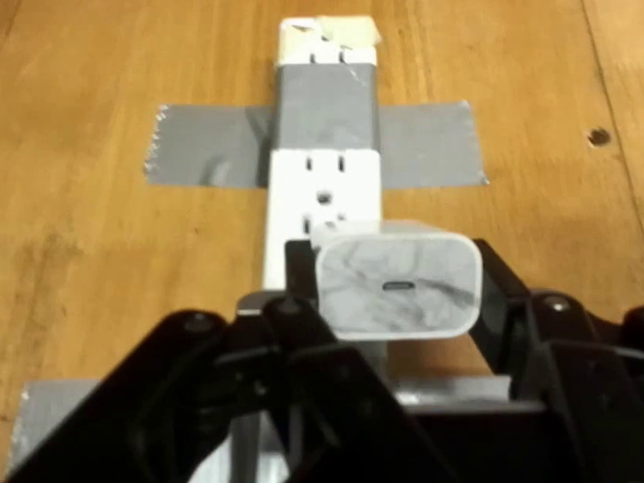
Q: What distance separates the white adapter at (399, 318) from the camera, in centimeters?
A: 14.9 cm or so.
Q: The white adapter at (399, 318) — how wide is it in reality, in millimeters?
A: Looks like 29 mm.
